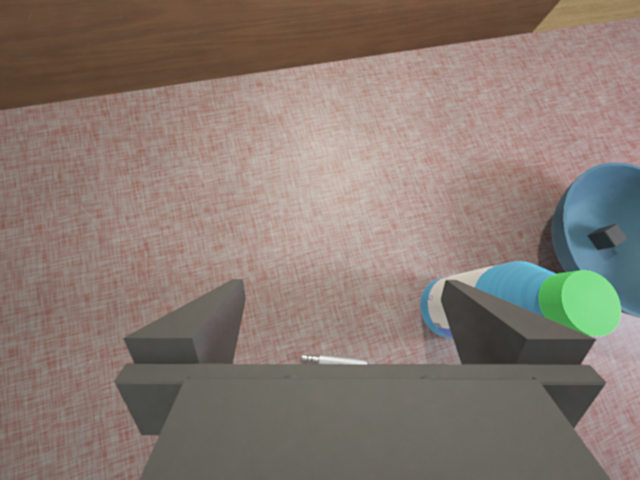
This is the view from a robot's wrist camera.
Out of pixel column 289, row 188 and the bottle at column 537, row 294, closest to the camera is the bottle at column 537, row 294.
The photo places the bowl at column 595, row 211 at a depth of 29.2 cm.
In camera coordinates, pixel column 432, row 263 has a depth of 26.6 cm.
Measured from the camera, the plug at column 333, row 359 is 23.0 cm away.
